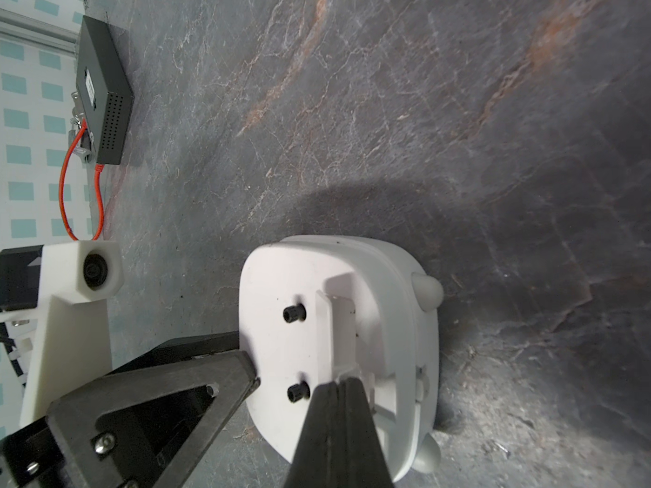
The range from the camera to point (486, 349) is 11 cm.
Between point (210, 208) and point (542, 278), the one lying at greater depth is point (210, 208).
From the lens, point (336, 153) is about 16 cm away.
Of point (156, 88) and point (84, 256), the one nearer the lens is point (84, 256).
Along the camera's viewing axis, point (417, 224) is 13 cm out.
The Euclidean distance from point (486, 349) to point (542, 278) measures 3 cm.
Measured point to point, point (156, 88) and point (336, 153) are 27 cm apart.
